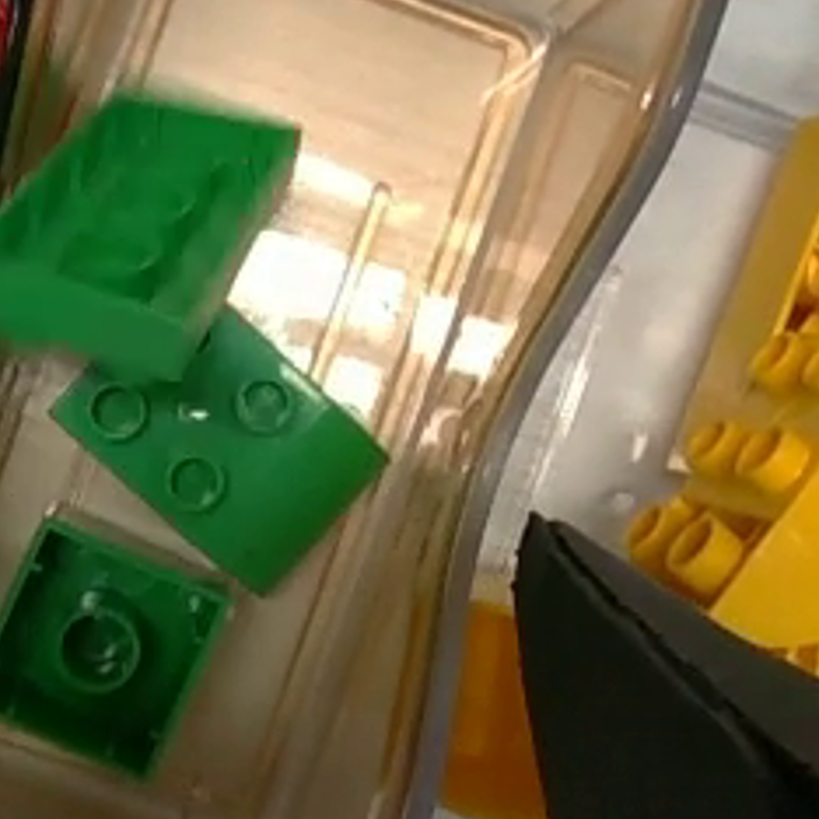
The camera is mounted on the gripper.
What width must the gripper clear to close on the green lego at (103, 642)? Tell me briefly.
Around 3.2cm, I'd say.

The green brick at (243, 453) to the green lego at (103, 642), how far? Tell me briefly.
About 3.6cm apart.

